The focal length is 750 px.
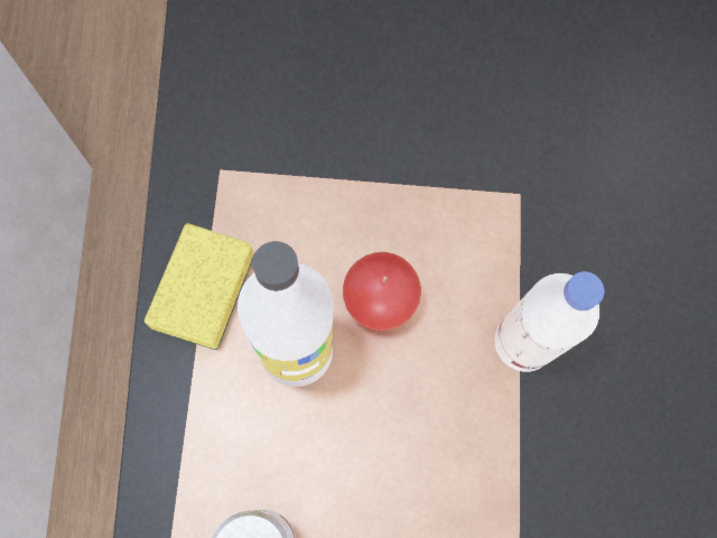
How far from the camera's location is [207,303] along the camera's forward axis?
0.77 metres

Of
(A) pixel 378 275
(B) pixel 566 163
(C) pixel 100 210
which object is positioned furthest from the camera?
(C) pixel 100 210

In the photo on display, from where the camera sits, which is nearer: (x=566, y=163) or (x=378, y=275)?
(x=378, y=275)

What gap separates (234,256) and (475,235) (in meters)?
0.26

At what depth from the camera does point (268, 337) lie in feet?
1.93

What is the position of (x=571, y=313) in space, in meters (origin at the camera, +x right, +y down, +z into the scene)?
(0.178, 0.037, 0.621)

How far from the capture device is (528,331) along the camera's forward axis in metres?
0.68

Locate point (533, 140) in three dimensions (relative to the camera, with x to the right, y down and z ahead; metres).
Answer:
(0.205, -0.150, 0.871)

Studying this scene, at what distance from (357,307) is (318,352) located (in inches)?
3.99

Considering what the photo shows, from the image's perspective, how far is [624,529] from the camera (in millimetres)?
745

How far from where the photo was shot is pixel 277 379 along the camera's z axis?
2.474 feet

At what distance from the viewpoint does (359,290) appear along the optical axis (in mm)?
740

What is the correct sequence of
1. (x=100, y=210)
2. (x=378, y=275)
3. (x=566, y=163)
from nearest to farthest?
(x=378, y=275) < (x=566, y=163) < (x=100, y=210)

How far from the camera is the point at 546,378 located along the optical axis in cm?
78.8

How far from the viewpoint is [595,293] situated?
601 millimetres

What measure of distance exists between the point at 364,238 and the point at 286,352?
256 millimetres

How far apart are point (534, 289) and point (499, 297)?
0.15 meters

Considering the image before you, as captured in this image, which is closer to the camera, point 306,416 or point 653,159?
point 306,416

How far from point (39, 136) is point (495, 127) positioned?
79.3cm

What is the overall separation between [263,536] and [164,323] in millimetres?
243

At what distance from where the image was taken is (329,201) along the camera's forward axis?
839 millimetres

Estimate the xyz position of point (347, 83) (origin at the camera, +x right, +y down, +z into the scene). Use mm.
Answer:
(-12, -217, 884)
